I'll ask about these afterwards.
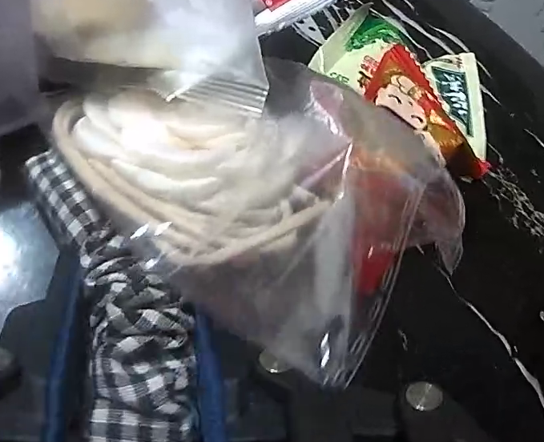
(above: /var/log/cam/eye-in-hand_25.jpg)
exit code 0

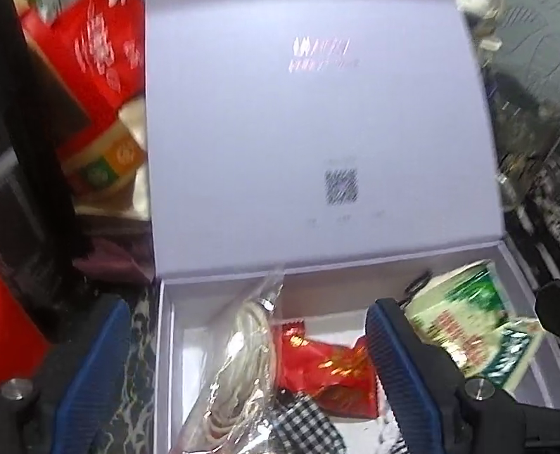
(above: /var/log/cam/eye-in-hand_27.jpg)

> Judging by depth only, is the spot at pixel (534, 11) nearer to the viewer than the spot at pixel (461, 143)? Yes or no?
no
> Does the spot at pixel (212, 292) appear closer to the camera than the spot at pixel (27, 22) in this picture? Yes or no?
no
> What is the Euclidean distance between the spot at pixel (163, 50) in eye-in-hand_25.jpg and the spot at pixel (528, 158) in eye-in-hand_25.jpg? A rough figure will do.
Straight line: 18cm.
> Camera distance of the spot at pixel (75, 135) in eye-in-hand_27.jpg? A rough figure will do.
Approximately 23cm.
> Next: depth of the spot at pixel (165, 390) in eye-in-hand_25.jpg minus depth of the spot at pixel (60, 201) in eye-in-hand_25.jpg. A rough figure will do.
-2cm.
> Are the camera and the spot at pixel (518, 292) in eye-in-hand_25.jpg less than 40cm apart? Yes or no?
yes
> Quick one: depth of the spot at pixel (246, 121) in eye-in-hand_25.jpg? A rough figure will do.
The depth is 11cm.
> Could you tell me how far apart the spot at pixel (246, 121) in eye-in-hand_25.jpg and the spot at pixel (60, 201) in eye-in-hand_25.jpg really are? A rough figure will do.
Somewhere around 5cm.
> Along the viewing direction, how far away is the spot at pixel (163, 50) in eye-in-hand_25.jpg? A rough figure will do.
Somewhere near 11cm.
